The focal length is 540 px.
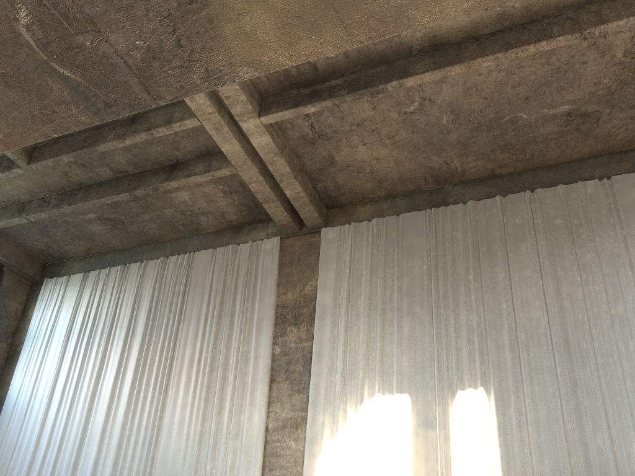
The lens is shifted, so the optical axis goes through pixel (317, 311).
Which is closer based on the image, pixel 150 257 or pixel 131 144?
pixel 131 144

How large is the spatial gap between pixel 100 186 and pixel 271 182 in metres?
4.20

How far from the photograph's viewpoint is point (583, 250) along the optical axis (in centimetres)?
1037

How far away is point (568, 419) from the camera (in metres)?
9.08

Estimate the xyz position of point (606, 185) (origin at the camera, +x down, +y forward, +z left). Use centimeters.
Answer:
(-250, 1081, -574)

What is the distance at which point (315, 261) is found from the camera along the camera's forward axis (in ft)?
42.1

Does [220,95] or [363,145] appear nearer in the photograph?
[220,95]

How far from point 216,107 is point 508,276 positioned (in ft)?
21.3

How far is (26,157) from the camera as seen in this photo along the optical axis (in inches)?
464

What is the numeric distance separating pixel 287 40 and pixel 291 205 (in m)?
9.96

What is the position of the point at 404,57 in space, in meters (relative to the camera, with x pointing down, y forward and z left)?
(-4.43, 9.49, -1.52)

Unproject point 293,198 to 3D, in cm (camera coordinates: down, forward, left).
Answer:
(-255, 1227, 55)

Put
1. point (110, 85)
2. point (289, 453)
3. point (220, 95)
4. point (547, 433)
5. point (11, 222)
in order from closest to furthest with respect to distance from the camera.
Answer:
point (110, 85)
point (547, 433)
point (220, 95)
point (289, 453)
point (11, 222)

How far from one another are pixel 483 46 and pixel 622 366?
5.81 metres

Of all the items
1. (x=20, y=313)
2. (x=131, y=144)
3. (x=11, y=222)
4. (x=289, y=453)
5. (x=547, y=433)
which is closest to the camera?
(x=547, y=433)

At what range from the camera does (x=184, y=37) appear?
125 inches

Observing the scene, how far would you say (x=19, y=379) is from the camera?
47.6ft

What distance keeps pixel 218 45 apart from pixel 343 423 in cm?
837

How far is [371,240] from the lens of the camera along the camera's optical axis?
1227cm

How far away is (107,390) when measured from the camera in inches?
520

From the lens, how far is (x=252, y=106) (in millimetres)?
10037

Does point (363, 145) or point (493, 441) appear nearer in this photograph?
point (493, 441)

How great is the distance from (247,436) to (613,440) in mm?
6680
